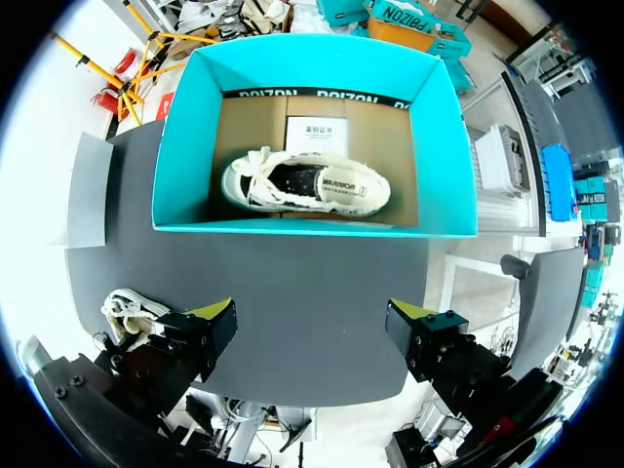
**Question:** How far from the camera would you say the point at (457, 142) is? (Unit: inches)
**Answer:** 8.6 inches

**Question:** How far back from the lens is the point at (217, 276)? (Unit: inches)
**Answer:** 13.7 inches

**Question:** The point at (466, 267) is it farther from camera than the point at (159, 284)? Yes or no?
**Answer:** yes

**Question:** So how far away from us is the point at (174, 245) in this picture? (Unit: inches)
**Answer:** 13.6 inches

